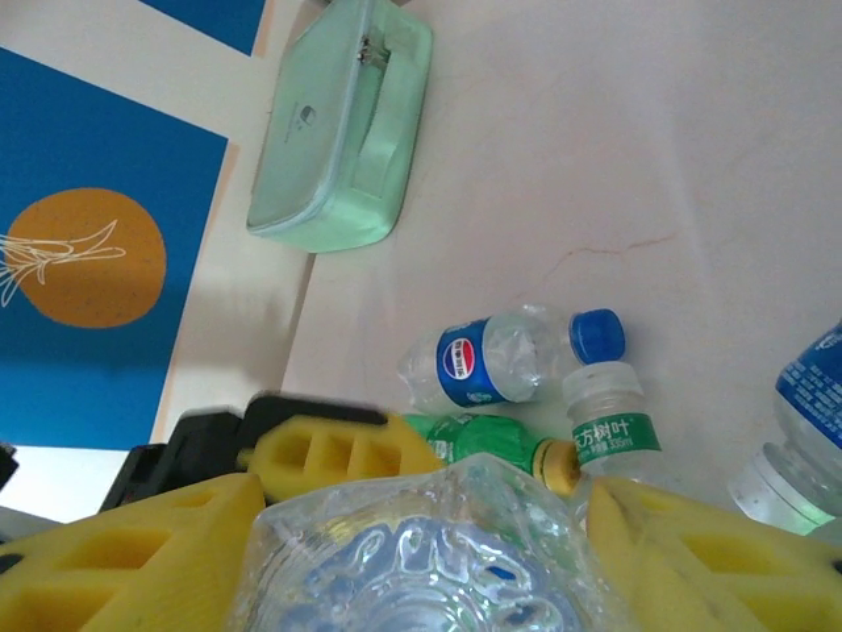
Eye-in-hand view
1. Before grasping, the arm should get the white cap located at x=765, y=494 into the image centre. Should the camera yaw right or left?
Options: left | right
right
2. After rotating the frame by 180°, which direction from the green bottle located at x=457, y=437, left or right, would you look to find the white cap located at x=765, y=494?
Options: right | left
left
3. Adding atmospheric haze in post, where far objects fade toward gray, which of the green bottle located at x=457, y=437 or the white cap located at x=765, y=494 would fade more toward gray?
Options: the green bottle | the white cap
the green bottle
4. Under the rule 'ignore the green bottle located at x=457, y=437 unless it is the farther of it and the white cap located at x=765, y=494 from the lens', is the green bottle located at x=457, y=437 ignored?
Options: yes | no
no
